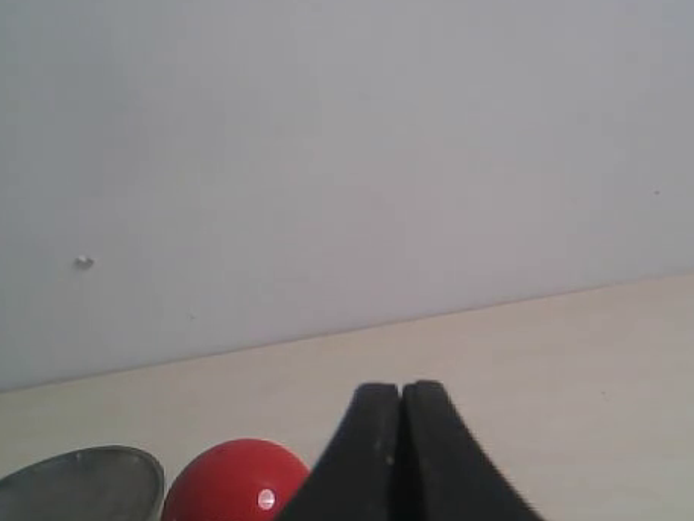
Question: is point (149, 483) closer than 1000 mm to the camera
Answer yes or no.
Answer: Yes.

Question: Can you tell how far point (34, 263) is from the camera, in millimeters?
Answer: It's 743 mm away.

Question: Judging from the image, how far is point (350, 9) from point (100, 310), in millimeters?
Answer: roughly 383 mm

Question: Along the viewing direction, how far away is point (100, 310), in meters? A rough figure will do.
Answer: I'd say 0.76 m.

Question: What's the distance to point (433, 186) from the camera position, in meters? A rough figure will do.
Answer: About 0.66 m.

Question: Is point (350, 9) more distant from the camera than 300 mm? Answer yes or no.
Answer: Yes.

